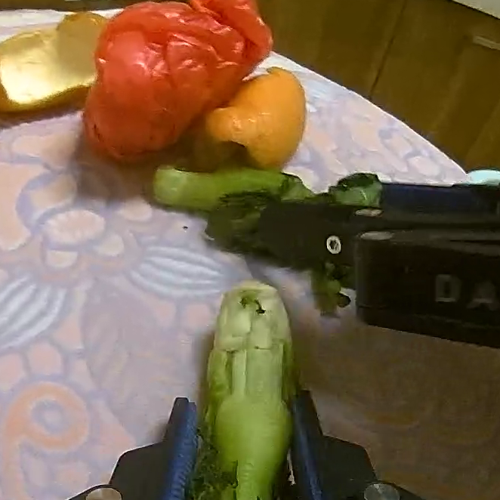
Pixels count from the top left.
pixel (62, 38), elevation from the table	1.0 inches
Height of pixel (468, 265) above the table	3.0 inches
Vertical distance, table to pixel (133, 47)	2.3 inches
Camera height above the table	4.9 inches
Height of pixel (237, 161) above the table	0.8 inches
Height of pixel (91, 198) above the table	0.0 inches
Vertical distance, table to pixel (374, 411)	0.0 inches
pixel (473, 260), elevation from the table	3.0 inches
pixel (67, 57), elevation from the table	0.7 inches
